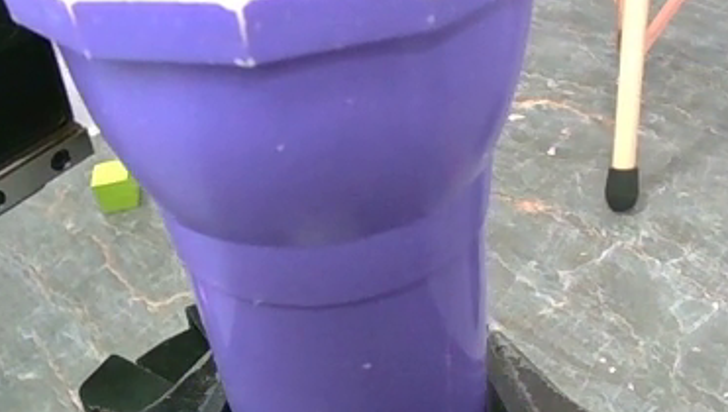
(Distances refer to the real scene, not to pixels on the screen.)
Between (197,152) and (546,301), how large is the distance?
419 millimetres

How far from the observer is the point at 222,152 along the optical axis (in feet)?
0.221

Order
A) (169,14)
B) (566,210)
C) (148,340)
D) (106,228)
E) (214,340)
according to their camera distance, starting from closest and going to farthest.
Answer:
(169,14), (214,340), (148,340), (566,210), (106,228)

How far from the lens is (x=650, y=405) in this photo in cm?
40.6

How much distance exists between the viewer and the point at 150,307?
19.96 inches

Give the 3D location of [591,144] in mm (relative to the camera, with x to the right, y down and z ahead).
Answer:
(152, -41, 566)

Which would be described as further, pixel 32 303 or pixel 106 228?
pixel 106 228

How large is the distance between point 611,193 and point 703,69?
169 mm

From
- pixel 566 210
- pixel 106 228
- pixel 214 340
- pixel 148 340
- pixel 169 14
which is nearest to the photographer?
pixel 169 14

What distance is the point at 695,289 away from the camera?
1.503 feet

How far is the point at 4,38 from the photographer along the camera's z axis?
0.183 meters

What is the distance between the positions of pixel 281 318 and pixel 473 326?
0.023 metres

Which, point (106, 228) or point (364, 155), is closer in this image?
point (364, 155)

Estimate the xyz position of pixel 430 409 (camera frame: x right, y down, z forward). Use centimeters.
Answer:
(0.7, 2.3, 9.3)

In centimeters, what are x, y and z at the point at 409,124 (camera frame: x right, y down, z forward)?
(0.4, -0.6, 6.9)

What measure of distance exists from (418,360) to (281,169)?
0.099ft

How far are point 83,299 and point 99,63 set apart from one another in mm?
485

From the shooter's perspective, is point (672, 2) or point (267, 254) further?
point (672, 2)

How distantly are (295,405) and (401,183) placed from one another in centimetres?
3.1

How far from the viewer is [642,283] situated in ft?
1.532

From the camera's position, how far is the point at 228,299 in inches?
3.24

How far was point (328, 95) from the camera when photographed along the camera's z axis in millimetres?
65

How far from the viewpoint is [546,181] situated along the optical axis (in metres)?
0.544
